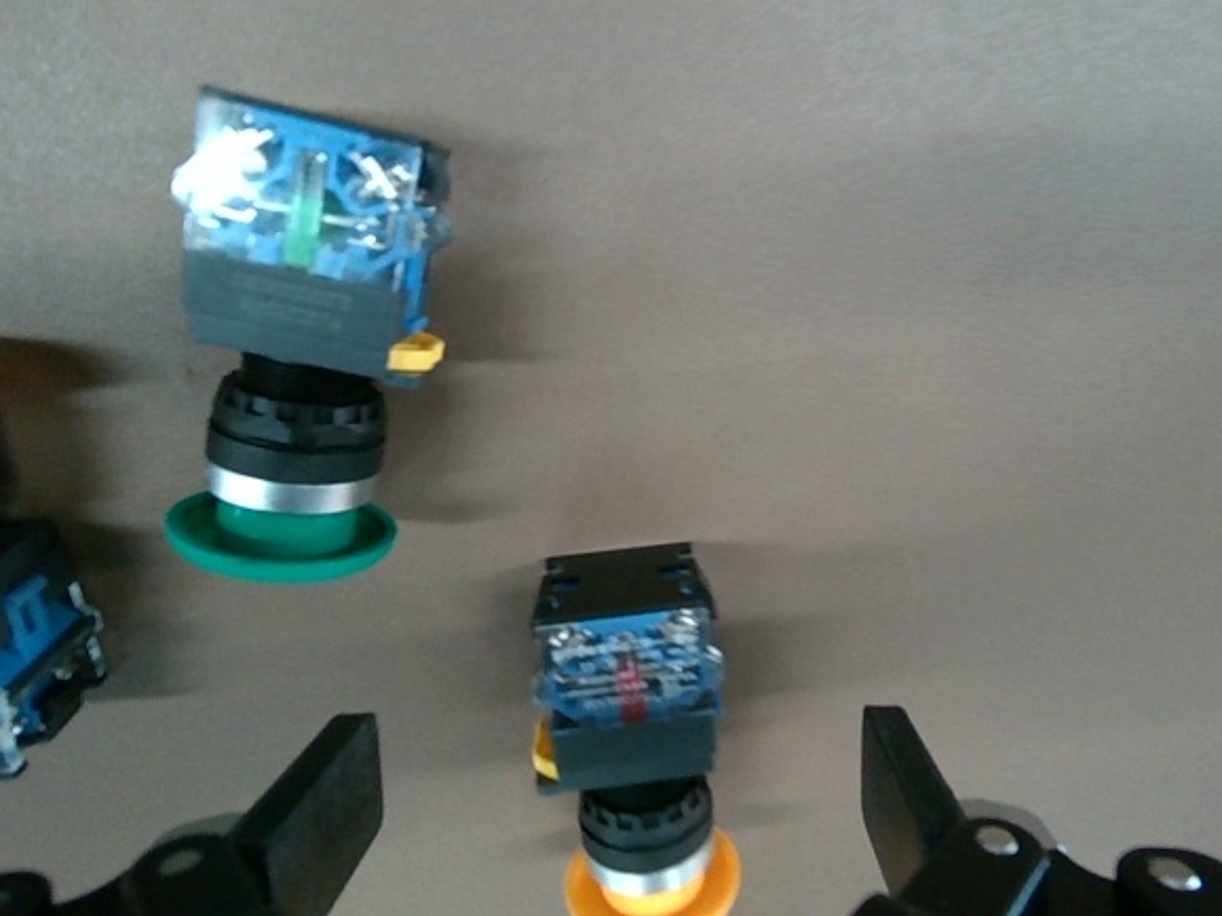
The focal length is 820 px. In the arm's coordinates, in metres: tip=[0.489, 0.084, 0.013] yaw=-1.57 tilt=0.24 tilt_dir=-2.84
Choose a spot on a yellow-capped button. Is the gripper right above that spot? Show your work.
Yellow-capped button: pixel (632, 714)
Going straight down, the gripper lands at: (626, 727)
Error right in the picture ≈ 0.001 m
Error up in the picture ≈ 0.006 m
Picture right, in the arm's axes = (cos(yaw), sin(yaw)) = (cos(-1.57), sin(-1.57)) = (0.001, -1.000)
Picture up, in the arm's axes = (-sin(yaw), cos(yaw)) = (1.000, 0.001)
Move = error right × picture right + error up × picture up = 0.001 × (0.001, -1.000) + 0.006 × (1.000, 0.001) = (0.006, -0.001) m
Goal = tip + move = (0.489, 0.084) + (0.006, -0.001) = (0.495, 0.083) m
Length of the move = √(0.006² + (-0.001)²) = 0.006 m
Lined up (within 0.02 m)? 0.006 < 0.02, so yes
